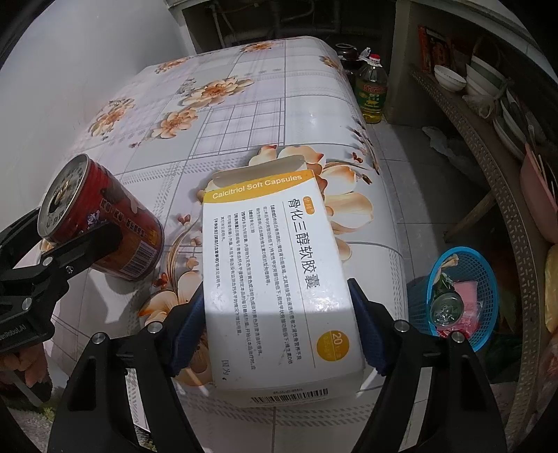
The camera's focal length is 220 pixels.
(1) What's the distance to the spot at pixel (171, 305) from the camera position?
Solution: 13.3 centimeters
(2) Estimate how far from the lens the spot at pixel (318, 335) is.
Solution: 8.4 centimeters
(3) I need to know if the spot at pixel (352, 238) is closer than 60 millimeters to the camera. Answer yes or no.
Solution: No
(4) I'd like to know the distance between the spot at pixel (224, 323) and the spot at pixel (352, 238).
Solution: 9.6 centimeters
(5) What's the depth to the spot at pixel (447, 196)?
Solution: 64.8 centimeters
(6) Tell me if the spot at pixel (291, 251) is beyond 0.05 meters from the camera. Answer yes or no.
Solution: Yes
